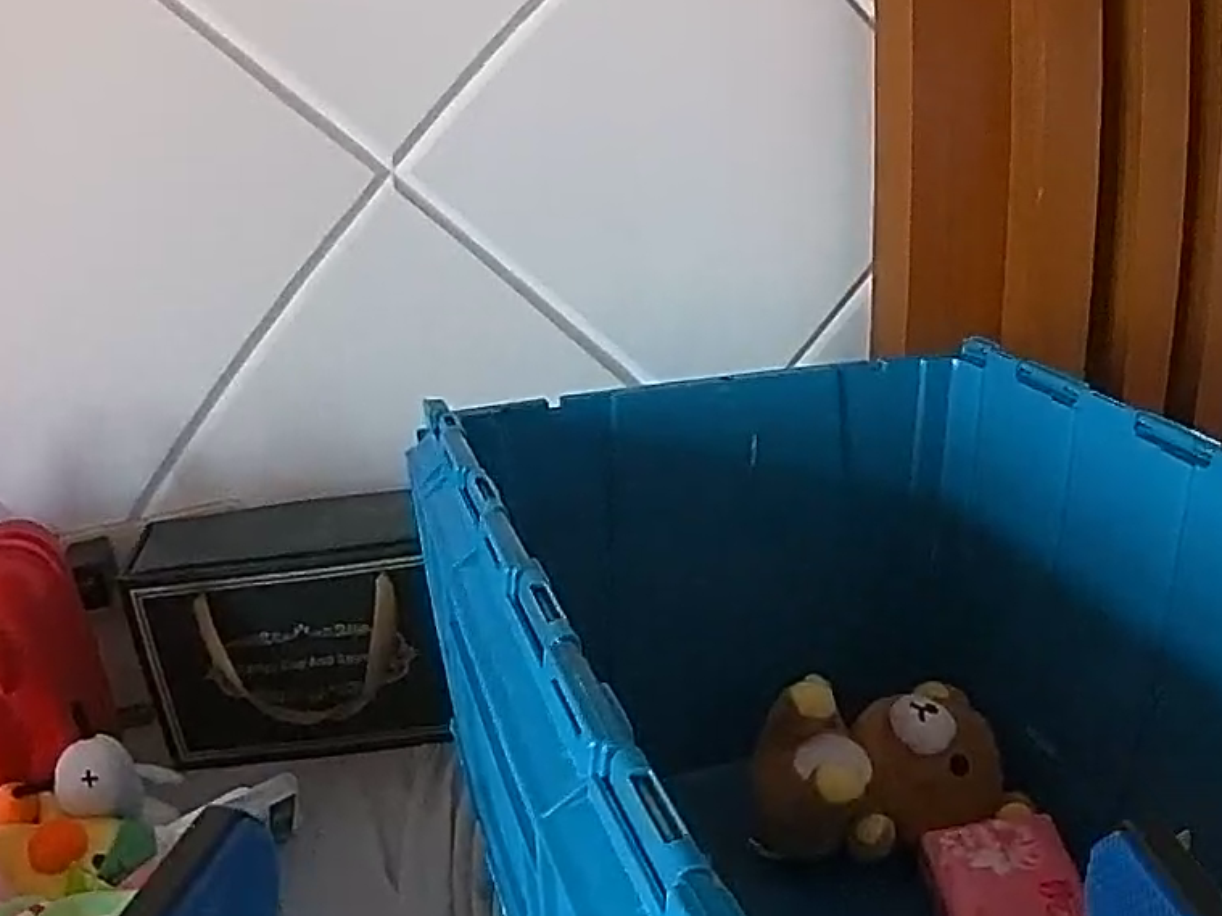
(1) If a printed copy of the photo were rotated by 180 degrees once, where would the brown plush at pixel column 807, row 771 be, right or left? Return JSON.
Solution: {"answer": "left"}
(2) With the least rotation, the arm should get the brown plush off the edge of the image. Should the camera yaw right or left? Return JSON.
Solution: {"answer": "left"}
